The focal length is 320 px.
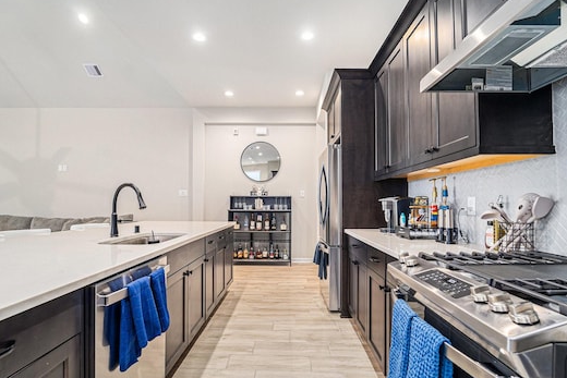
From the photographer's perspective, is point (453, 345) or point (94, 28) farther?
point (94, 28)

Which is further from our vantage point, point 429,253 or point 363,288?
point 363,288

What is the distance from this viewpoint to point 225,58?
383 cm

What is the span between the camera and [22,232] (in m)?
2.34

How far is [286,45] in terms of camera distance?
136 inches

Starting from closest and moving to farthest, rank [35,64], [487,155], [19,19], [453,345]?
[453,345] → [487,155] → [19,19] → [35,64]

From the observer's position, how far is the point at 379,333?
1956 mm

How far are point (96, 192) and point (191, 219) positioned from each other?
1886 millimetres

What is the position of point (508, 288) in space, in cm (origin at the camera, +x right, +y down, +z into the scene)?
(62, 27, 89)

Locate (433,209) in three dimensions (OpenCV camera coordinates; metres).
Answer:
(1.08, 0.15, 2.35)

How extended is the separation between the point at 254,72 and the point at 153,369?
364 cm

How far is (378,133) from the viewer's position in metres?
3.13

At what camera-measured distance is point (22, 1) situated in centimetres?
408

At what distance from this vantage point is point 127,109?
6120 millimetres

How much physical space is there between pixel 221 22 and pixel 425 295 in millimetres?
2899

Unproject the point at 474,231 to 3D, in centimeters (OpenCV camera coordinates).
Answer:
(120, 27, 204)

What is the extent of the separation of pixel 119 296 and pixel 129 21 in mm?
2754

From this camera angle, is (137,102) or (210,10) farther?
(137,102)

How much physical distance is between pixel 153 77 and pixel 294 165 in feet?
9.25

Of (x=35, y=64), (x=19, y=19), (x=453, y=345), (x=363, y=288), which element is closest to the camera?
(x=453, y=345)

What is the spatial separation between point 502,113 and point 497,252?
2.12 ft

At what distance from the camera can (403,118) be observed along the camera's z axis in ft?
8.17

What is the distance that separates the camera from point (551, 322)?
2.16 feet
